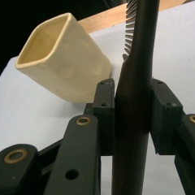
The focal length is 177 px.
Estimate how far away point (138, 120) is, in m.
0.091
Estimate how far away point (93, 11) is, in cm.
141.6
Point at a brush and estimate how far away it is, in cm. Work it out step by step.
Pixel: (134, 101)
Edges: (115, 96), (152, 98)
Apparent size = √((152 − 115)² + (98 − 96)²) = 37 px
Physical size ≈ 1.9 cm
Depth = focal length × physical size / apparent size = 177 × 1.9 / 37 = 9.1 cm
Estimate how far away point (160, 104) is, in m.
0.080
